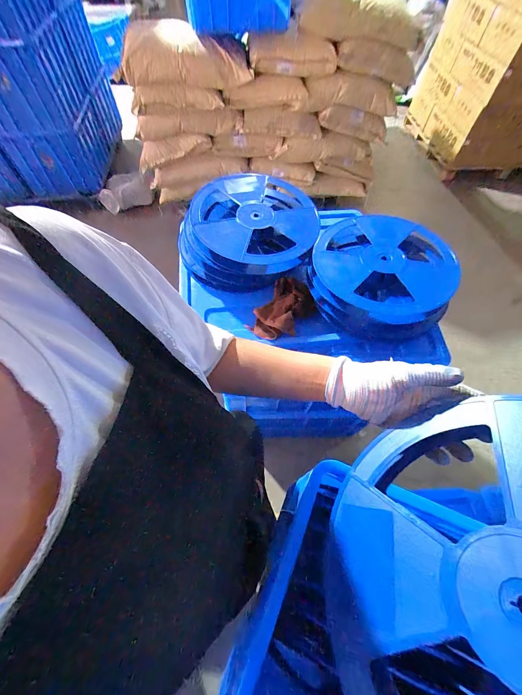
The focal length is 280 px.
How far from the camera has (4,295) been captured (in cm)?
16.5

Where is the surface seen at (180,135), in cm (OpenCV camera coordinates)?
(-44.1, -115.9, 155.6)

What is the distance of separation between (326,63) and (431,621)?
7.153 ft

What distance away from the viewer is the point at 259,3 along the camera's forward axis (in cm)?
133.6

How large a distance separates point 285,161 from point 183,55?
753 millimetres

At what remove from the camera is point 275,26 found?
1461mm

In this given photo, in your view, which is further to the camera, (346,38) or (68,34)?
(68,34)

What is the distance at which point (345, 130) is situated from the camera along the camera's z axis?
5.614ft

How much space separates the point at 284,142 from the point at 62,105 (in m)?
1.355

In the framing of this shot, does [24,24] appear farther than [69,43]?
No

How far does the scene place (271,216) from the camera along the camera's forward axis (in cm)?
71.7

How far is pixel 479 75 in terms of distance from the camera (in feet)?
6.092

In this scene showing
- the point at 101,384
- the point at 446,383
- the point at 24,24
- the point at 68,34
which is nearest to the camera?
the point at 101,384

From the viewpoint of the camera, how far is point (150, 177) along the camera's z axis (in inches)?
77.86

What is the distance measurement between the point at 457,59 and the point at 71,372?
2.855 m

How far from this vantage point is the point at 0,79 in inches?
57.85

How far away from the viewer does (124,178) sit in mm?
2085

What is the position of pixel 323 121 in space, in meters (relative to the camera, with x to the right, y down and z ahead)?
(0.362, -1.310, 1.650)

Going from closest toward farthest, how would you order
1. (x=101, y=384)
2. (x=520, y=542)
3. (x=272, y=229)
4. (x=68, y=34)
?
(x=101, y=384), (x=520, y=542), (x=272, y=229), (x=68, y=34)

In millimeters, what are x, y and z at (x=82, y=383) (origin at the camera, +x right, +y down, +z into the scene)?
(-118, 24, 188)

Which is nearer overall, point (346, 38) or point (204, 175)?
point (346, 38)

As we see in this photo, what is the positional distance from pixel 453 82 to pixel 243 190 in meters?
2.300

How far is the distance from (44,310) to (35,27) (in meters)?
2.291
